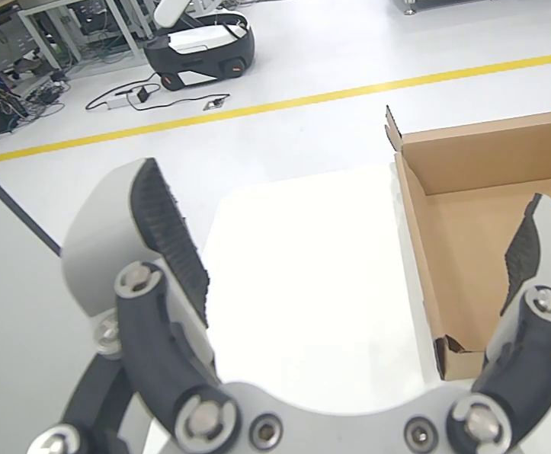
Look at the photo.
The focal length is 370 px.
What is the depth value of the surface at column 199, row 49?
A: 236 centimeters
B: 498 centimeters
A

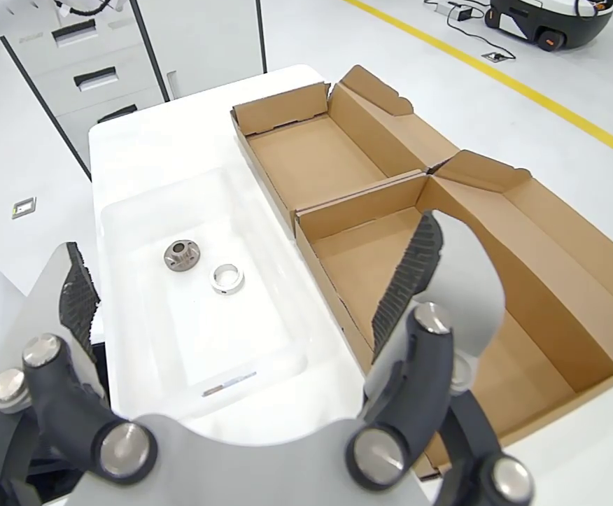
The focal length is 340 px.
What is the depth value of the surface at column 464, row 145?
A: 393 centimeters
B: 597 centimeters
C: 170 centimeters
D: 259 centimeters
C

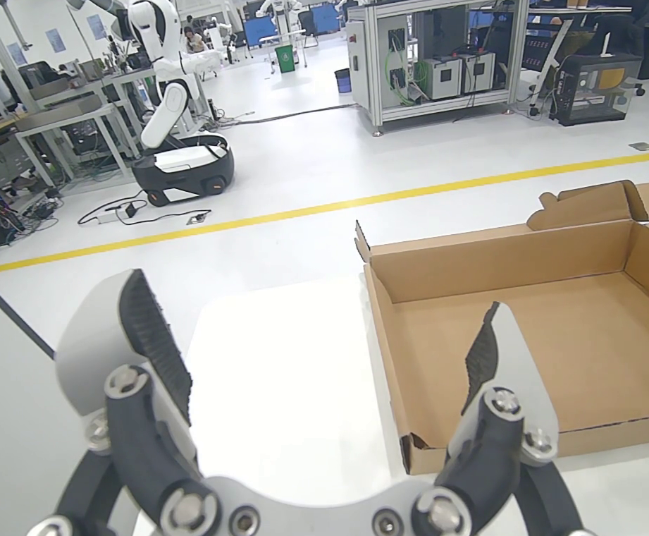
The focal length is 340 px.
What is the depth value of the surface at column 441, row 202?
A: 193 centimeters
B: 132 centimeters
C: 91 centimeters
A

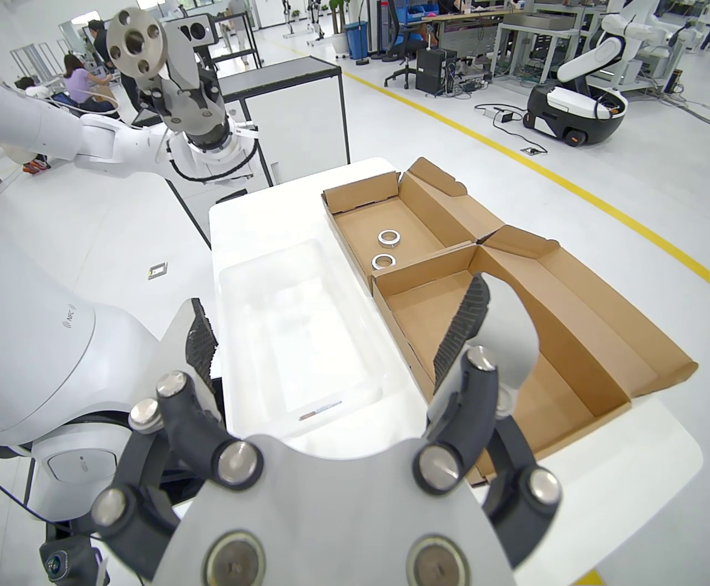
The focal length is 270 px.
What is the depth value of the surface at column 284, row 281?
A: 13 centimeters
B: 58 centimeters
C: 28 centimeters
B

